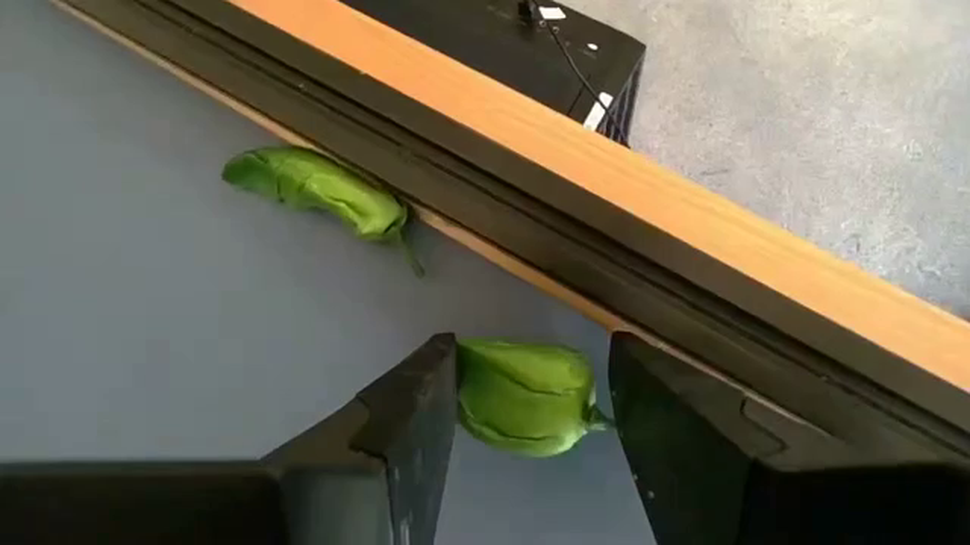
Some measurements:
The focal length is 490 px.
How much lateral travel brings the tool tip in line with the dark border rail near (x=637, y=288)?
About 2.0 cm right, I think.
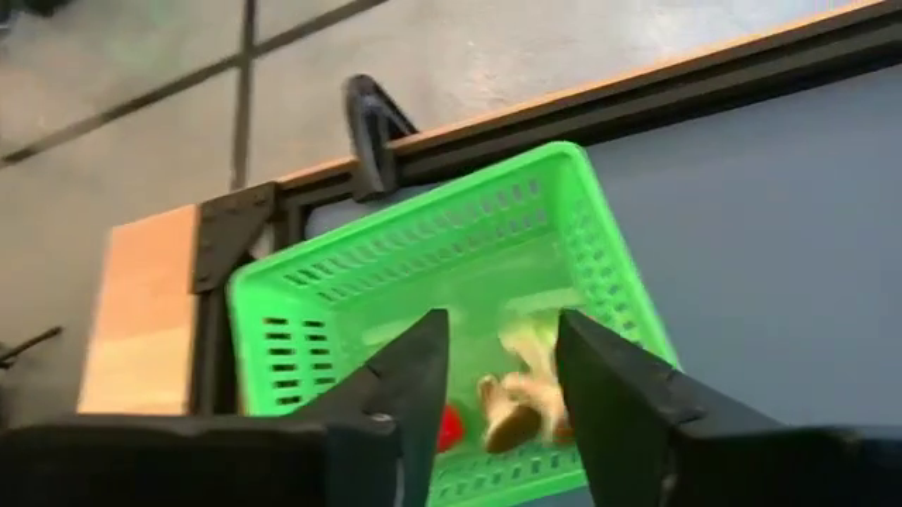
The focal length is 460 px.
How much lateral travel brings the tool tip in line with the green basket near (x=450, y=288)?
About 1.3 cm left, I think.
